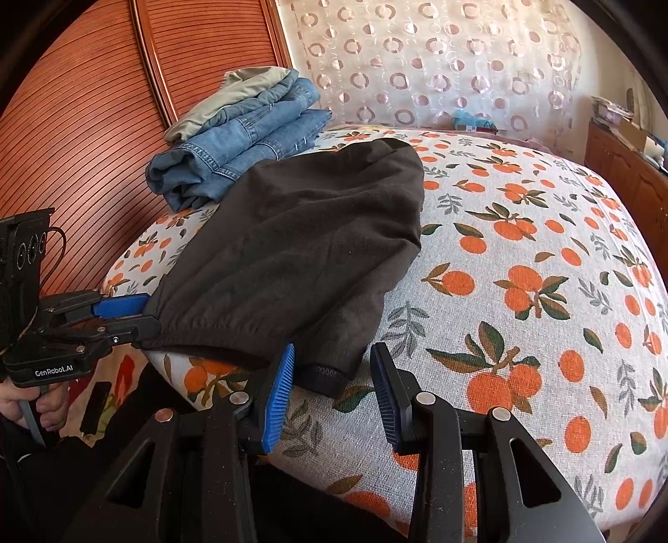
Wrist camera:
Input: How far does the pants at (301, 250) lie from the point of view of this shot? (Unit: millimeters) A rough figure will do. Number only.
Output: 177
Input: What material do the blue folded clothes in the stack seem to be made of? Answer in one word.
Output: denim
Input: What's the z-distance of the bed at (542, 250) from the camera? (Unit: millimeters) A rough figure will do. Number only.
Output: 154
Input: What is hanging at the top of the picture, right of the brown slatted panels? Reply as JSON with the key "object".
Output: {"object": "curtain"}
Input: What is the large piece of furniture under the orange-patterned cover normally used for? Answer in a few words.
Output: sleeping or resting
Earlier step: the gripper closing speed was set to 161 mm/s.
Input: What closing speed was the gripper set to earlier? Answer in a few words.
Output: 161 mm/s
